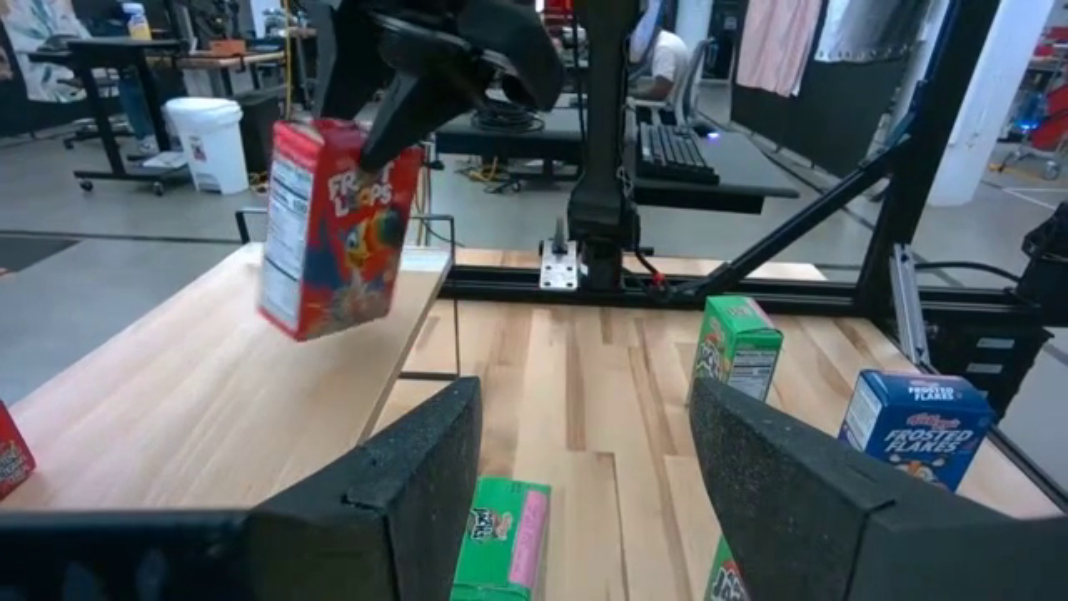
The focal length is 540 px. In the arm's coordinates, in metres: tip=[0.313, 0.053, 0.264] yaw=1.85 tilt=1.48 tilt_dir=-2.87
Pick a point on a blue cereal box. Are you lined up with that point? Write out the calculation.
Blue cereal box: pixel (918, 419)
Going straight down, the gripper lands: below the picture
Gap right in the picture ≈ 0.250 m
Gap up in the picture ≈ 0.206 m
Picture right, in the arm's axes = (cos(yaw), sin(yaw)) = (cos(1.85), sin(1.85)) = (-0.276, 0.961)
Picture up, in the arm's axes = (-sin(yaw), cos(yaw)) = (-0.961, -0.276)
Move = gap right × picture right + gap up × picture up = 0.250 × (-0.276, 0.961) + 0.206 × (-0.961, -0.276) = (-0.267, 0.183) m
Goal = tip + move = (0.313, 0.053) + (-0.267, 0.183) = (0.046, 0.236) m
Length of the move = √((-0.267)² + 0.183²) = 0.324 m
Lined up (within 0.02 m)? 0.324 ≥ 0.02, so no
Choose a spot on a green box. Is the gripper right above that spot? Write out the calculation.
Green box: pixel (740, 344)
Going straight down, the gripper lands: below the picture
Gap right in the picture ≈ 0.155 m
Gap up in the picture ≈ 0.293 m
Picture right, in the arm's axes = (cos(yaw), sin(yaw)) = (cos(1.85), sin(1.85)) = (-0.276, 0.961)
Picture up, in the arm's axes = (-sin(yaw), cos(yaw)) = (-0.961, -0.276)
Move = gap right × picture right + gap up × picture up = 0.155 × (-0.276, 0.961) + 0.293 × (-0.961, -0.276) = (-0.324, 0.068) m
Goal = tip + move = (0.313, 0.053) + (-0.324, 0.068) = (-0.011, 0.121) m
Length of the move = √((-0.324)² + 0.068²) = 0.331 m
Lined up (within 0.02 m)? 0.331 ≥ 0.02, so no
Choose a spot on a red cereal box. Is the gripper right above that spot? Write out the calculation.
Red cereal box: pixel (336, 224)
Going straight down, the gripper lands: below the picture
Gap right in the picture ≈ -0.125 m
Gap up in the picture ≈ 0.205 m
Picture right, in the arm's axes = (cos(yaw), sin(yaw)) = (cos(1.85), sin(1.85)) = (-0.276, 0.961)
Picture up, in the arm's axes = (-sin(yaw), cos(yaw)) = (-0.961, -0.276)
Move = gap right × picture right + gap up × picture up = -0.125 × (-0.276, 0.961) + 0.205 × (-0.961, -0.276) = (-0.163, -0.177) m
Goal = tip + move = (0.313, 0.053) + (-0.163, -0.177) = (0.150, -0.124) m
Length of the move = √((-0.163)² + (-0.177)²) = 0.241 m
Lined up (within 0.02 m)? 0.241 ≥ 0.02, so no
